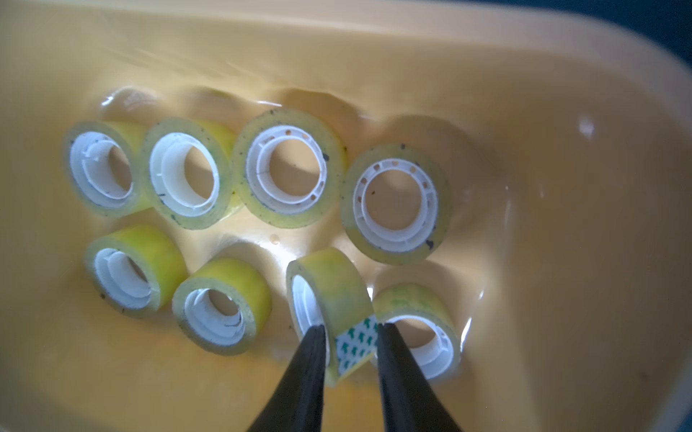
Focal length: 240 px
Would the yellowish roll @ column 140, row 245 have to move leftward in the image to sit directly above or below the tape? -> No
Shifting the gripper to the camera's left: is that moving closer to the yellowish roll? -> Yes
